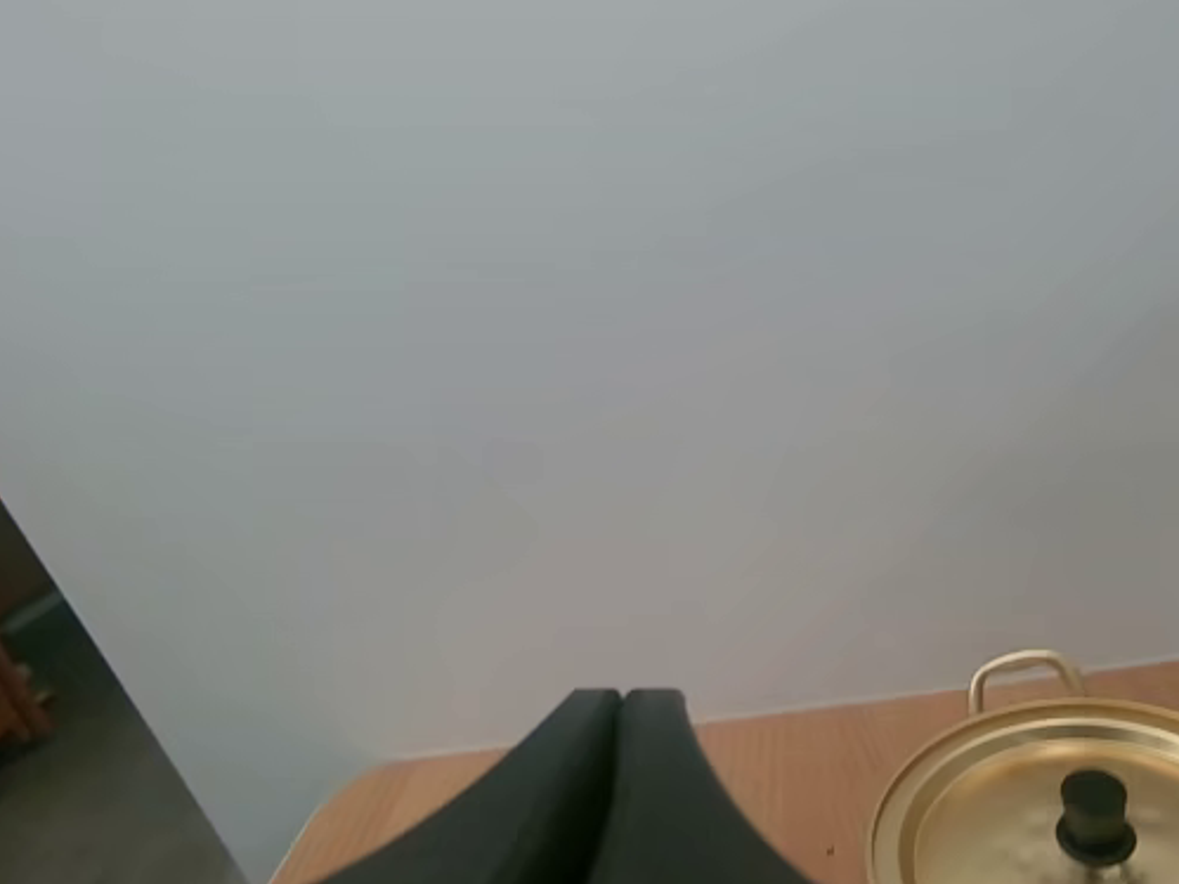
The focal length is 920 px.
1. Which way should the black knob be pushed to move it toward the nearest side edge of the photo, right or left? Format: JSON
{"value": "right"}
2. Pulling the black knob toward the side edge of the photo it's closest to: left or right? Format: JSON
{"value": "right"}
